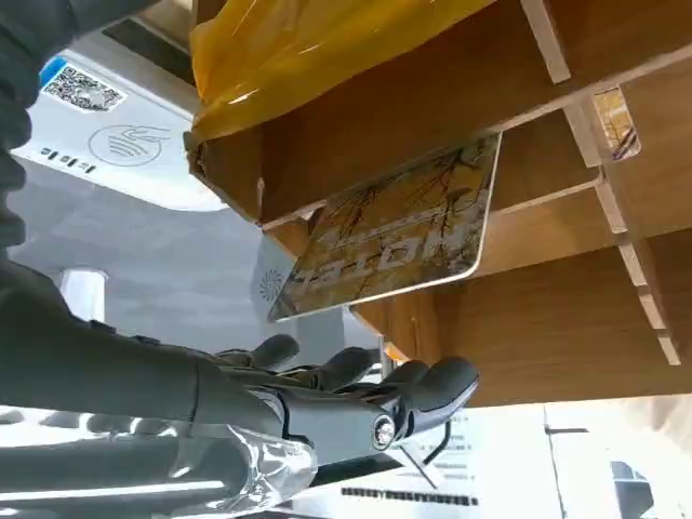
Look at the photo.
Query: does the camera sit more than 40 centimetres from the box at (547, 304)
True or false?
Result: false
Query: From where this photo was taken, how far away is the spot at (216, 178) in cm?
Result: 14.7 centimetres
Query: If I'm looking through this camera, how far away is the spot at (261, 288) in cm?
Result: 139.1 centimetres
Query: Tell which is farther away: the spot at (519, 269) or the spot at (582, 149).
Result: the spot at (519, 269)
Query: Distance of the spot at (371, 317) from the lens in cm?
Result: 19.5 centimetres
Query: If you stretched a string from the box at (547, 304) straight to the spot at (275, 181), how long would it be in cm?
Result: 13.4 centimetres
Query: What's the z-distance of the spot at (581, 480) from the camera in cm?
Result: 507.3 centimetres
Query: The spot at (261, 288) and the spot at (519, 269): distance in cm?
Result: 121.8 centimetres
